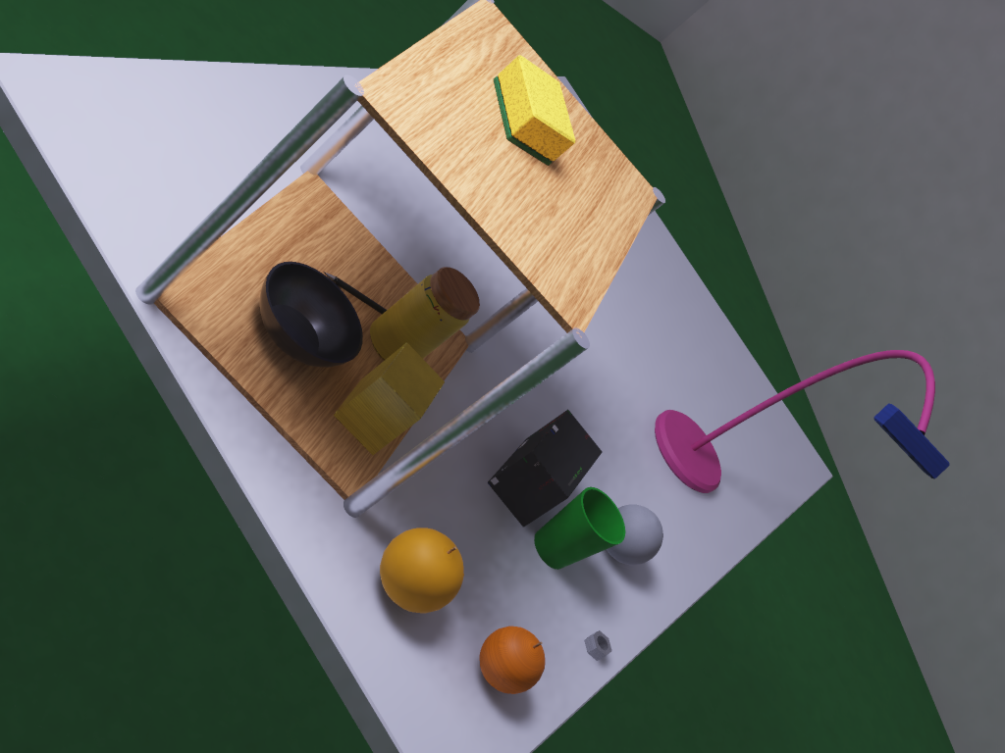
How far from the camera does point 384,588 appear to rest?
1165 millimetres

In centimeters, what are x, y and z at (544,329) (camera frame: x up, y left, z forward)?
(6.1, -5.4, 166.1)

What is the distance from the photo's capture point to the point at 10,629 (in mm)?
1846

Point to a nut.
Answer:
[598,645]

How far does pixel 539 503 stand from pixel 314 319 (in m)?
0.31

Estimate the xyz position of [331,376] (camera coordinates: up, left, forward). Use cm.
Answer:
(0.0, 17.2, 127.8)

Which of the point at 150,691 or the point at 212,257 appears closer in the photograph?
the point at 212,257

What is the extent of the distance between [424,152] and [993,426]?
348.0cm

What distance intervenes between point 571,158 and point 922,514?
327.9 centimetres

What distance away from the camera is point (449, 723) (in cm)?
114.4

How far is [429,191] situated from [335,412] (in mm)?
479

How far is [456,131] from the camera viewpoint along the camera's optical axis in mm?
1093

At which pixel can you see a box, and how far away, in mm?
[545,469], 1350 mm

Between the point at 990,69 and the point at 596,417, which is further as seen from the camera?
the point at 990,69

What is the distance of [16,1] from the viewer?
261.9 cm

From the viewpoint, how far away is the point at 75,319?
2262 mm

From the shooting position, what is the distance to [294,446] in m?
1.19

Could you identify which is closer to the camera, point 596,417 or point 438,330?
point 438,330

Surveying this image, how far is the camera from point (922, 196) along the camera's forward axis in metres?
4.50
